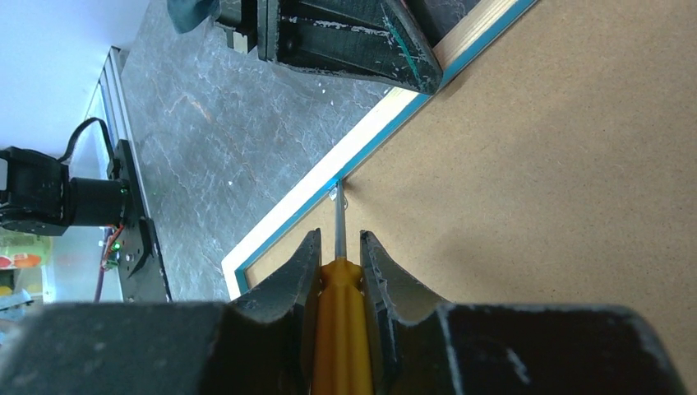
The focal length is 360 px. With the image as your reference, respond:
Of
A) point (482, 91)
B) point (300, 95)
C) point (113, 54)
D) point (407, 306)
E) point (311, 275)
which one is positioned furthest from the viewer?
point (113, 54)

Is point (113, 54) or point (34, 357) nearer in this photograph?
point (34, 357)

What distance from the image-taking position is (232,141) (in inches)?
13.03

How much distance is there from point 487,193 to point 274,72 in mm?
208

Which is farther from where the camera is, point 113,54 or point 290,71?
point 113,54

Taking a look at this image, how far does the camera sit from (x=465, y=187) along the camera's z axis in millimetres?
171

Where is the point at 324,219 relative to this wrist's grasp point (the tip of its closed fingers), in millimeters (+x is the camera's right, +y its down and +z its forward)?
(-13, -3, 82)

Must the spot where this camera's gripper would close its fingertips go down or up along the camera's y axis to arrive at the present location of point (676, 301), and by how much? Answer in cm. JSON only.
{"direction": "down", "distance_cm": 1.8}

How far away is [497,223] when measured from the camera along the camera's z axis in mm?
159

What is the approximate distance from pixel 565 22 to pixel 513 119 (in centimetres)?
4.3

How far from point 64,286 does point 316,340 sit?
83.2 cm

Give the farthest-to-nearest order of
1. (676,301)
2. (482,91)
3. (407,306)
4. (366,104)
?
(366,104) > (482,91) > (676,301) > (407,306)

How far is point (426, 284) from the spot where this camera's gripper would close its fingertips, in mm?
59

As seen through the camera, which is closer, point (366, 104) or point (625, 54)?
point (625, 54)

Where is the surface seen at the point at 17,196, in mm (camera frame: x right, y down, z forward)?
(-341, -3, 366)

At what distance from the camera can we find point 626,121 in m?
0.131

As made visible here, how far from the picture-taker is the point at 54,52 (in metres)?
0.586

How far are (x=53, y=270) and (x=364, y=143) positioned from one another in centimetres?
88.1

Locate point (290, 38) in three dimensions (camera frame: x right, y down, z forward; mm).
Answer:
(-26, -74, 163)

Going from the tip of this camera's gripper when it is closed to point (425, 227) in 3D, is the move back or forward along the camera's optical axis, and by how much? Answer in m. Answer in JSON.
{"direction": "forward", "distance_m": 0.034}

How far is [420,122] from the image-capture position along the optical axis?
0.624 ft

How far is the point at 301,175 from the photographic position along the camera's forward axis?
0.867 ft

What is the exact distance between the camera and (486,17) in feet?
0.535

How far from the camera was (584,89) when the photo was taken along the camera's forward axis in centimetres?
14.1

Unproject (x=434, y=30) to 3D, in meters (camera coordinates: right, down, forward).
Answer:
(0.049, -0.093, 0.196)

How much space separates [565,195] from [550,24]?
0.074 m

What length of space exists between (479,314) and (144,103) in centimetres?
56.4
